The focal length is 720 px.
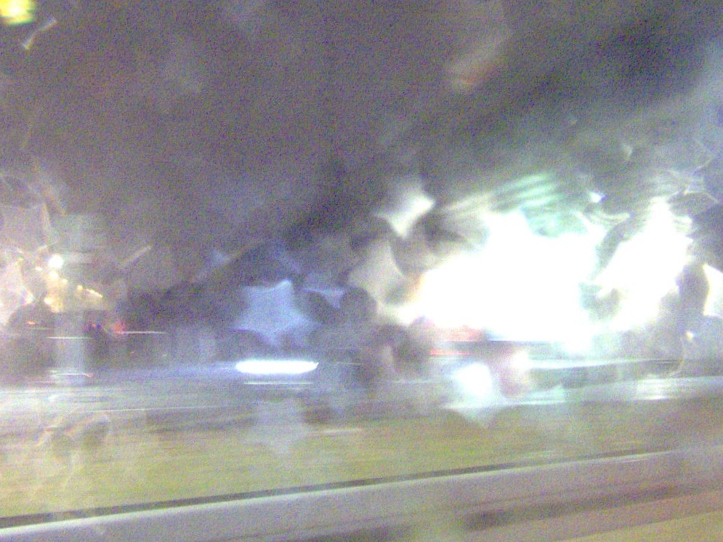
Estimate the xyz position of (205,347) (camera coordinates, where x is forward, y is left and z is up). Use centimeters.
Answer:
(2472, 548, -258)

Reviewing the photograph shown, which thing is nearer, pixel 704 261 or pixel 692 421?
pixel 692 421

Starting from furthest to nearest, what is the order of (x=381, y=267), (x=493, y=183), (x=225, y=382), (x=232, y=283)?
(x=232, y=283) > (x=381, y=267) > (x=493, y=183) > (x=225, y=382)

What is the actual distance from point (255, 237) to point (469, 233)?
2217 centimetres

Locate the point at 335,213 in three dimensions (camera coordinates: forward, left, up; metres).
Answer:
(33.19, 1.24, 2.50)

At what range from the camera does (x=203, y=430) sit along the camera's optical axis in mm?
7748

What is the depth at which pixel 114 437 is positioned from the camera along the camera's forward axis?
7242 millimetres

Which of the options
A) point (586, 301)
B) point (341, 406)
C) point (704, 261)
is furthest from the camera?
point (704, 261)

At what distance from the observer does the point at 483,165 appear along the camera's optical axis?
20951 mm

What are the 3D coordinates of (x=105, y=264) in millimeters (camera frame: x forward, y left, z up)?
(51628, 18685, 468)

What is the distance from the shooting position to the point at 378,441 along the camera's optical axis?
7.76m

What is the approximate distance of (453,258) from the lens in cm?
2840

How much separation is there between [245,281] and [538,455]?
61853 millimetres

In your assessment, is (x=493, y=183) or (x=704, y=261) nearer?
(x=493, y=183)

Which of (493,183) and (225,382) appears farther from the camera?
(493,183)

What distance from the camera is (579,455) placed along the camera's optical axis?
24.5ft

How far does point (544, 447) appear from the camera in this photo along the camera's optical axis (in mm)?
7719

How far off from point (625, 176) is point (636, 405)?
32.1 ft

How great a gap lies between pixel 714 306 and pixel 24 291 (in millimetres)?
46460

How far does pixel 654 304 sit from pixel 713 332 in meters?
4.13

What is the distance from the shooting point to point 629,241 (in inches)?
1289

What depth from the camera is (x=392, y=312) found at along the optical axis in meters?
27.0

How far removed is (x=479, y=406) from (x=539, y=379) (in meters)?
1.17
